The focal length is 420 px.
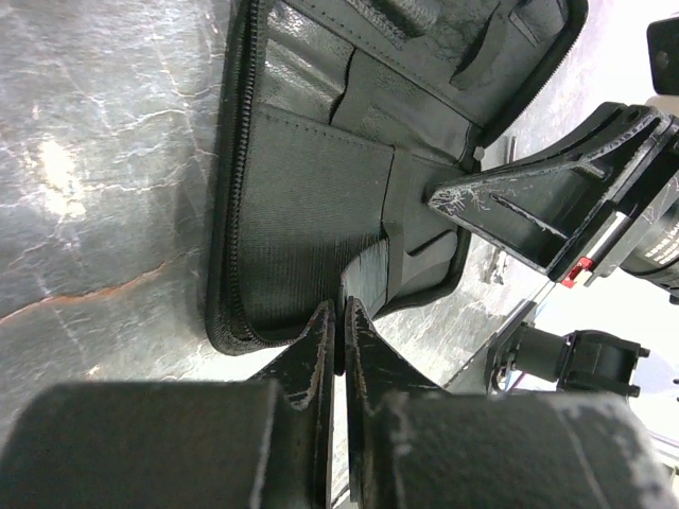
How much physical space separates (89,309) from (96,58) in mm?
66

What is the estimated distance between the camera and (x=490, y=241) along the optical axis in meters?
0.251

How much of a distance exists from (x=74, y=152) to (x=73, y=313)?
0.141 ft

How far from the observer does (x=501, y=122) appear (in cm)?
28.2

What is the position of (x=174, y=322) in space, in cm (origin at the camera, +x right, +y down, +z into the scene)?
(-5.7, 2.2, 13.8)

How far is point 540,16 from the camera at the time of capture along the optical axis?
22.4 cm

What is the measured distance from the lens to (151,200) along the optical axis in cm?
12.2

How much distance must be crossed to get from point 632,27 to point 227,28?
0.763m

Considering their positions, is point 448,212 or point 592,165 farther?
point 448,212

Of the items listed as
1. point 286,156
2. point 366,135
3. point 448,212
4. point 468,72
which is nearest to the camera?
point 286,156

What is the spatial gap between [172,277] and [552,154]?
219mm

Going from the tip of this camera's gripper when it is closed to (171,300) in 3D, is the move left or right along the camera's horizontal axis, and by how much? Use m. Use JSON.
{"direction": "left", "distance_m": 0.055}

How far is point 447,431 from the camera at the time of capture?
1.25 inches

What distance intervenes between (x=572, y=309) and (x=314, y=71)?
32.15 inches

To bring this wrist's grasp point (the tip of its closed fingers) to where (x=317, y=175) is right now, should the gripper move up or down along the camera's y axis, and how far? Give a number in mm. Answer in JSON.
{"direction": "up", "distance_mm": 51}

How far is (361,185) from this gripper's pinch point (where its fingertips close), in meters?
0.070

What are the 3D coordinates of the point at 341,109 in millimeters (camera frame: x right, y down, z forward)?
(-2, -60, 169)

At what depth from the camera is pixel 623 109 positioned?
0.748 ft

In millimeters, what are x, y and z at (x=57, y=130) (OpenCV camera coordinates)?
(-69, -30, 99)

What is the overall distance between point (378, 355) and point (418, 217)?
169 mm

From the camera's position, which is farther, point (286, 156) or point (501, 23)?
point (501, 23)

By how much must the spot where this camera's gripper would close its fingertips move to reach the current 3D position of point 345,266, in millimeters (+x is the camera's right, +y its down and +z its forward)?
(2, -13, 50)

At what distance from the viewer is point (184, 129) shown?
125 millimetres

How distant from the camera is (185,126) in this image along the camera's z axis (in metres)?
0.125

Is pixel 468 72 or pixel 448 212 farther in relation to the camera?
pixel 448 212

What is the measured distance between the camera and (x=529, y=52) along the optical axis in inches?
9.71

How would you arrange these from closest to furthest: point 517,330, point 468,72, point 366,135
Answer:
point 366,135, point 468,72, point 517,330
